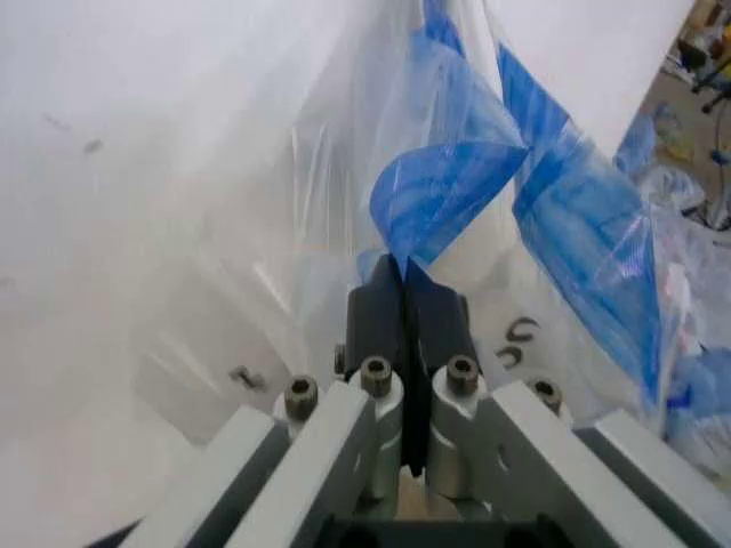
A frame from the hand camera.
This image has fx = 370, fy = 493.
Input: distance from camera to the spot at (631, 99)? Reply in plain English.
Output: The spot at (631, 99) sits 0.565 m from the camera.
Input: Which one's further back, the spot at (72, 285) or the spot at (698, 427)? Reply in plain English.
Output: As for the spot at (72, 285) and the spot at (698, 427), the farther away is the spot at (698, 427).
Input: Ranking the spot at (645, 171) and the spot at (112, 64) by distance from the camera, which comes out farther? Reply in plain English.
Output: Given the spot at (645, 171) and the spot at (112, 64), the farther one from the lens is the spot at (645, 171).
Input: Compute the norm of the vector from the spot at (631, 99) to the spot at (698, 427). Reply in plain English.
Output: The actual distance between the spot at (631, 99) and the spot at (698, 427) is close to 0.541 m.
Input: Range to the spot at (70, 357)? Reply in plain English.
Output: The spot at (70, 357) has a depth from the camera of 0.298 m.
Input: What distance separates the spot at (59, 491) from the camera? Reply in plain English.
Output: The depth of the spot at (59, 491) is 0.359 m.
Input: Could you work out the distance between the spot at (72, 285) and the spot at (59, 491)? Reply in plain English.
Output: The direct distance between the spot at (72, 285) and the spot at (59, 491) works out to 0.195 m.
